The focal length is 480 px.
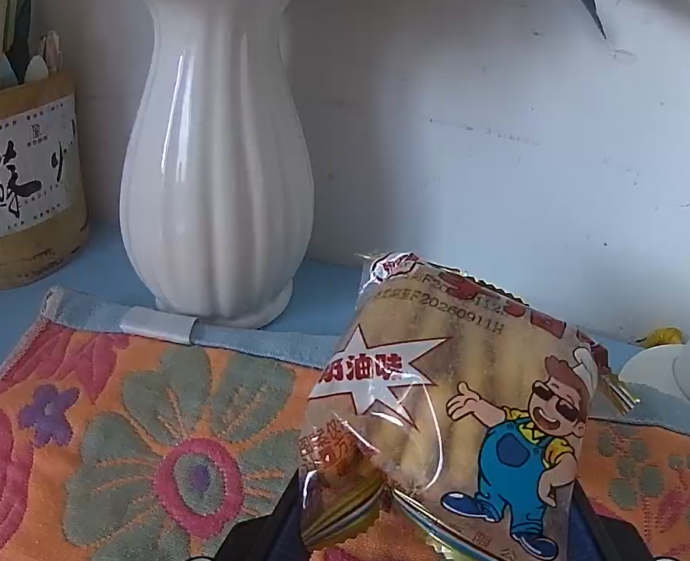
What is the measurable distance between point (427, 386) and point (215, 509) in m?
0.088

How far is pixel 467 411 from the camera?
0.096m

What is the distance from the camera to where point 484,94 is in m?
0.218

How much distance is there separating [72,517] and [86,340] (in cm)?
8.5

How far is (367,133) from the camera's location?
246mm

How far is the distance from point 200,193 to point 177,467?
101 mm

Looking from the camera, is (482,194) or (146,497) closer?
(146,497)

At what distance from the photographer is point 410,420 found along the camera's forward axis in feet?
0.313

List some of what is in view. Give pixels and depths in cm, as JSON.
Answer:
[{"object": "towel", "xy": [43, 452], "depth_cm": 14.5}, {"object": "vase", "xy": [217, 155], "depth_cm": 17.6}, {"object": "biscuit pack", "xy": [456, 414], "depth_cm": 9.6}]

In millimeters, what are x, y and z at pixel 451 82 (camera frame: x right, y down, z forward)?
(48, -99, 220)

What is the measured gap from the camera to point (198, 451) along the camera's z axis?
0.156m

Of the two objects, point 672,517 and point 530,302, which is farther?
point 530,302

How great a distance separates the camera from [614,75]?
0.628ft

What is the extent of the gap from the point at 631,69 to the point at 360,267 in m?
0.188

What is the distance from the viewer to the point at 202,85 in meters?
0.167

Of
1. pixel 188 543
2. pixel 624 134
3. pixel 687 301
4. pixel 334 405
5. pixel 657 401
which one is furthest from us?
pixel 687 301

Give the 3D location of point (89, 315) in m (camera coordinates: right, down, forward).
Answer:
(-0.125, 0.012, 0.210)

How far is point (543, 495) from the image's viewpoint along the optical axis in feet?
0.284
